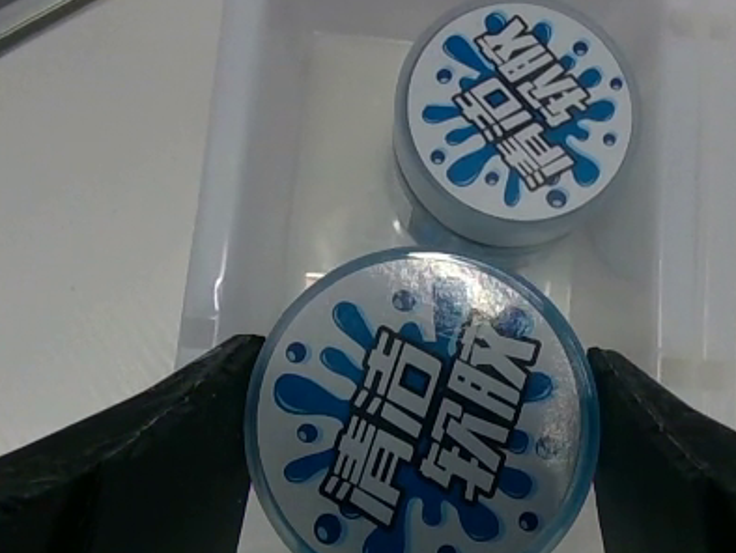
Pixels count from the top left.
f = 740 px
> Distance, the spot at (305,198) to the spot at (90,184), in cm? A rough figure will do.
~7 cm
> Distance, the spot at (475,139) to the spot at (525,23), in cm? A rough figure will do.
~3 cm
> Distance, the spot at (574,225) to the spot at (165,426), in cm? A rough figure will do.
~12 cm
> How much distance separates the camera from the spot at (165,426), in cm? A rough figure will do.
~10 cm
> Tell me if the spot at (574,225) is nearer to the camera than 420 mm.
Yes
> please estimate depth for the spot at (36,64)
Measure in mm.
~262 mm
